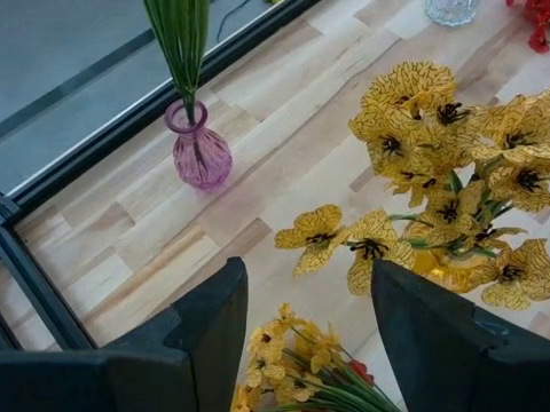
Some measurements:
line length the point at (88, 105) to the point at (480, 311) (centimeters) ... 174.4
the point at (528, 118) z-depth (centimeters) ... 11.4
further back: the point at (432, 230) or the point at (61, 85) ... point at (61, 85)
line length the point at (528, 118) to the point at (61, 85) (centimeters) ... 186.2
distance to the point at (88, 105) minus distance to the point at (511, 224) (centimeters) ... 115.9
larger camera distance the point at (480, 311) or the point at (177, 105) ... point at (177, 105)
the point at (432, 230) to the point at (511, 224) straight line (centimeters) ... 29.1
